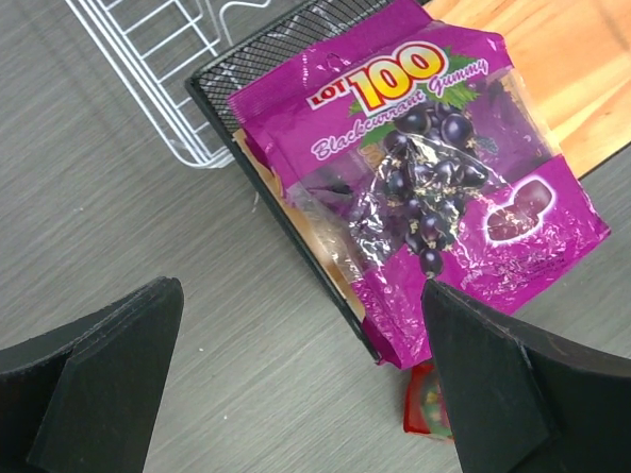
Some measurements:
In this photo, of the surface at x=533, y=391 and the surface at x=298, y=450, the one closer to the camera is the surface at x=533, y=391.
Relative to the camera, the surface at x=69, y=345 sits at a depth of 82 mm.
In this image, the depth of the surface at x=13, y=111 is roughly 412 mm.
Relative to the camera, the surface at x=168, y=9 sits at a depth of 412 mm.
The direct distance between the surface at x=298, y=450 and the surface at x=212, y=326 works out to 154 mm.
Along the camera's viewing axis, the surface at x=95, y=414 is 87 mm out.
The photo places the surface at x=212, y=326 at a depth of 421 mm.
